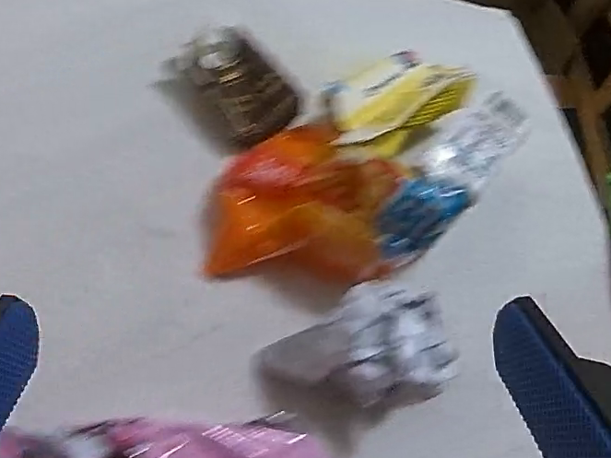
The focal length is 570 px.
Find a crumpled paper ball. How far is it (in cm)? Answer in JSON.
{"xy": [364, 347], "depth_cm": 24.4}
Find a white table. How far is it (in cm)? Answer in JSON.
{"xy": [9, 172], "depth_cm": 30.2}
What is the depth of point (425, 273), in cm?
32.7
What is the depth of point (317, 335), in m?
0.25
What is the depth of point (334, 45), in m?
0.42
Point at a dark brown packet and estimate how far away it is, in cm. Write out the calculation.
Pixel: (235, 85)
Edge pixels: (205, 109), (270, 60)
Size in the image = √((270 − 205)² + (109 − 60)²) = 81 px
True size ≈ 5.3 cm
Distance = focal length × true size / size in the image = 570 × 5.3 / 81 = 37.3 cm
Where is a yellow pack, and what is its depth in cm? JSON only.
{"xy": [401, 94], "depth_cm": 36.4}
